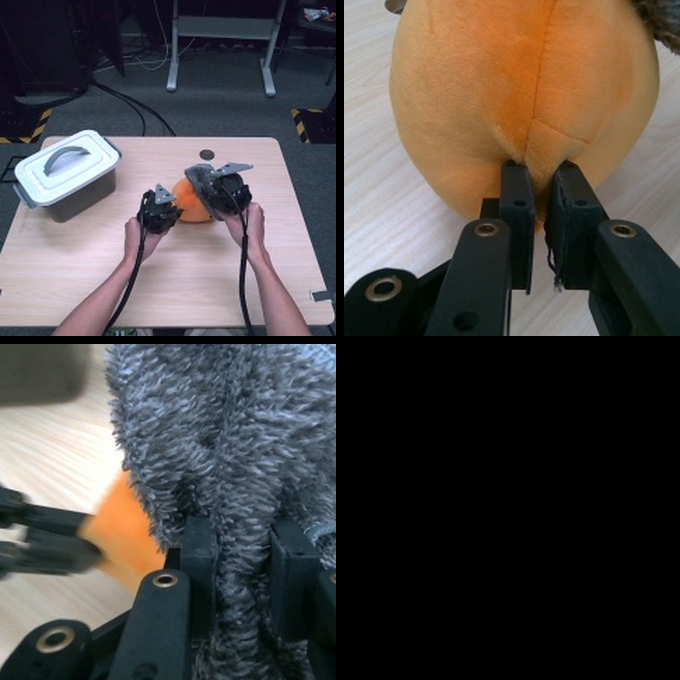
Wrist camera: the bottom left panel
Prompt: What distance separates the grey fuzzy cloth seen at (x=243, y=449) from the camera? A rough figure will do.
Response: ~0.08 metres.

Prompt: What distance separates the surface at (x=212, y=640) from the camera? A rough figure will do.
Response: ~0.08 metres.

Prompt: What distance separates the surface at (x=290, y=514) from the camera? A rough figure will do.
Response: ~0.09 metres.

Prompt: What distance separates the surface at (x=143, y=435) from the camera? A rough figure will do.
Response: ~0.09 metres.

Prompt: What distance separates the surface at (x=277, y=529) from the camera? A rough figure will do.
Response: ~0.08 metres.

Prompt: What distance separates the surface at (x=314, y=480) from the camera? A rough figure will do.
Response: ~0.09 metres.

